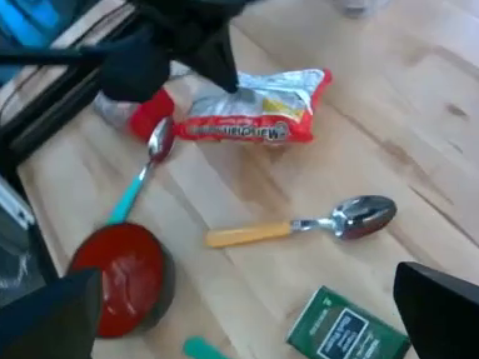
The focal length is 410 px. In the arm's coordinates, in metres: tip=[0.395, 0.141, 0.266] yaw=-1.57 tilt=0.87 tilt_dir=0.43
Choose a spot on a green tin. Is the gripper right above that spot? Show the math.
Green tin: pixel (348, 339)
Where the gripper would land: (373, 354)
Offset right in the picture: about -0.018 m
Offset up in the picture: about 0.012 m
Picture right, in the arm's axes = (cos(yaw), sin(yaw)) = (cos(-1.57), sin(-1.57)) = (0.001, -1.000)
Picture up, in the arm's axes = (-sin(yaw), cos(yaw)) = (1.000, 0.001)
Move = offset right * picture right + offset up * picture up = -0.018 * (0.001, -1.000) + 0.012 * (1.000, 0.001) = (0.012, 0.018) m
Goal = tip + move = (0.395, 0.141) + (0.012, 0.018) = (0.407, 0.159) m
Distance to move = sqrt(0.012^2 + 0.018^2) = 0.022 m
Lined up (within 0.02 m)? 0.022 >= 0.02, so no
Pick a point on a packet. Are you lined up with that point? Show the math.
Packet: pixel (260, 109)
Where the gripper would land: (373, 354)
Offset right in the picture: about -0.069 m
Offset up in the picture: about 0.222 m
Picture right, in the arm's axes = (cos(yaw), sin(yaw)) = (cos(-1.57), sin(-1.57)) = (0.001, -1.000)
Picture up, in the arm's axes = (-sin(yaw), cos(yaw)) = (1.000, 0.001)
Move = offset right * picture right + offset up * picture up = -0.069 * (0.001, -1.000) + 0.222 * (1.000, 0.001) = (0.222, 0.069) m
Goal = tip + move = (0.395, 0.141) + (0.222, 0.069) = (0.617, 0.210) m
Distance to move = sqrt(0.222^2 + 0.069^2) = 0.232 m
Lined up (within 0.02 m)? 0.232 >= 0.02, so no
